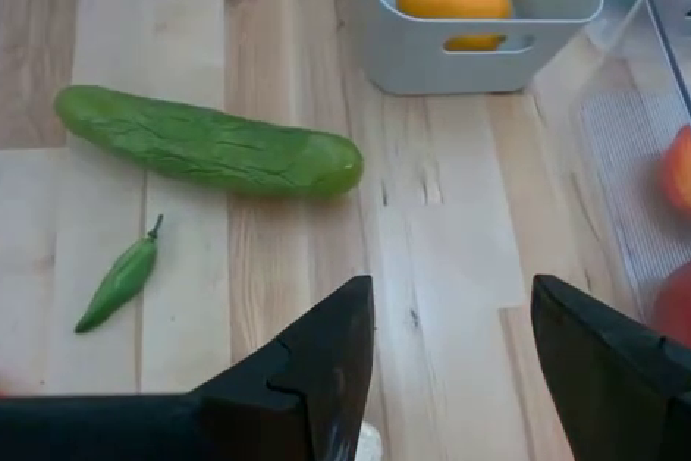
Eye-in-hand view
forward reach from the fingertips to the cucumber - 15.0 cm
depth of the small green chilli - 24.5 cm
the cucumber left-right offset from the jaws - left by 11.8 cm
